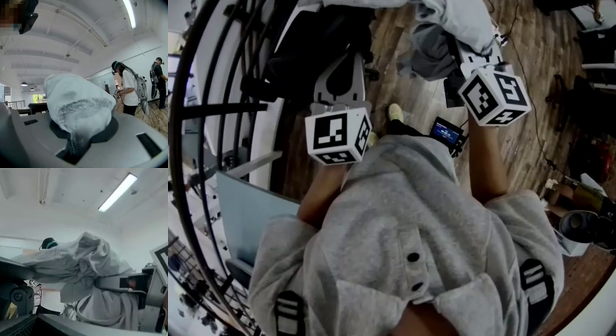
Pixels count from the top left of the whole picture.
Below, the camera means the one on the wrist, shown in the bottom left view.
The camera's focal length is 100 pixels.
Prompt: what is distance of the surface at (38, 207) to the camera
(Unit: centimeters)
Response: ~295.8 cm

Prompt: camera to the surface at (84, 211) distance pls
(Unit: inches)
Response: ~141.2 in

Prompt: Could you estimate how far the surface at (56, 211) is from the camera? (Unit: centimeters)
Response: ~317.6 cm

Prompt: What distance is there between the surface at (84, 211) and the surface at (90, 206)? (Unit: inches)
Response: ~10.8 in

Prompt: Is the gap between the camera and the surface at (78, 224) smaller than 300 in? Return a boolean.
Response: true

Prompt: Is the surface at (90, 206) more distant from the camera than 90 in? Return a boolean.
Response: true

